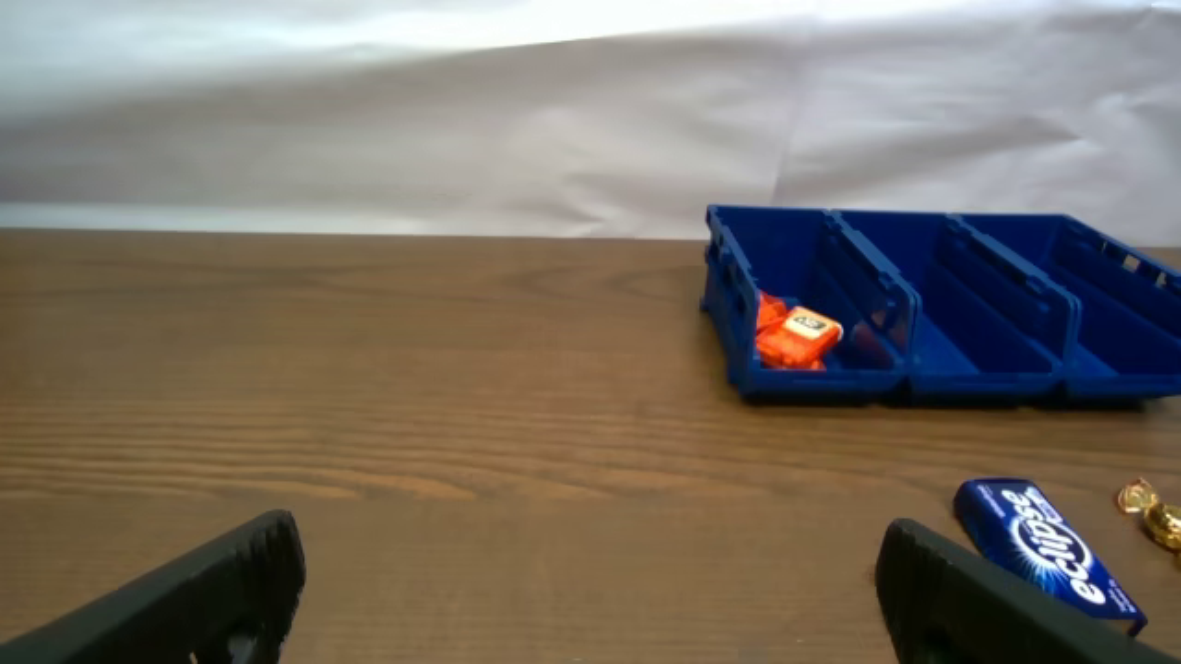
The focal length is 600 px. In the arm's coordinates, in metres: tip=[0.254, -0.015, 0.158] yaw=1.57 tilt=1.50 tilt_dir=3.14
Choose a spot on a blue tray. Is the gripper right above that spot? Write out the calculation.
Blue tray: at (999, 384)
Spot straight below the gripper: below the picture
Error right in the picture ≈ 0.256 m
Error up in the picture ≈ 0.258 m
Picture right, in the arm's axes = (cos(yaw), sin(yaw)) = (cos(1.57), sin(1.57)) = (0.001, 1.000)
Picture up, in the arm's axes = (-sin(yaw), cos(yaw)) = (-1.000, 0.001)
Move = error right · picture right + error up · picture up = 0.256 · (0.001, 1.000) + 0.258 · (-1.000, 0.001) = (-0.258, 0.256) m
Goal = tip + move = (0.254, -0.015) + (-0.258, 0.256) = (-0.004, 0.241) m
Length of the move = √((-0.258)² + 0.256²) = 0.363 m
Lined up (within 0.02 m)? 0.363 ≥ 0.02, so no
